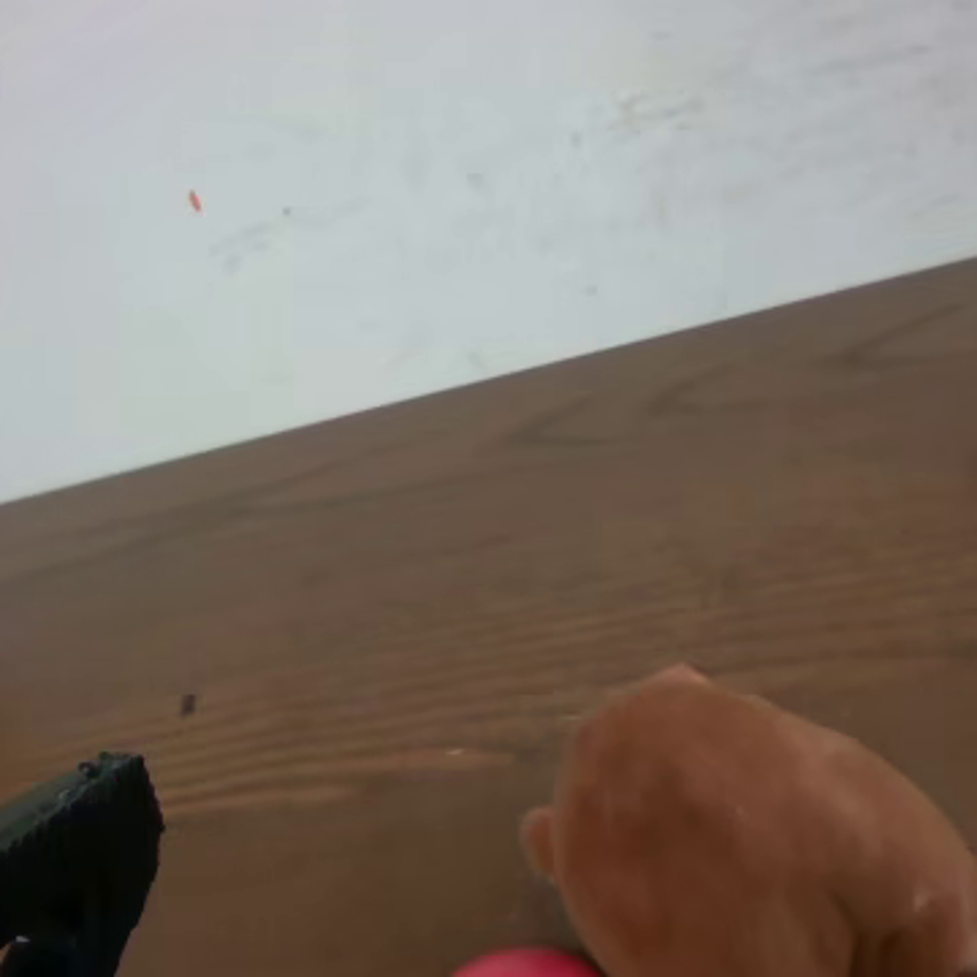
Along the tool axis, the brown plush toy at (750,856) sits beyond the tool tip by 0.06 meters.
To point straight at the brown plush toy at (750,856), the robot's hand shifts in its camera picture down.
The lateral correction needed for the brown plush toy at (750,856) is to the right.
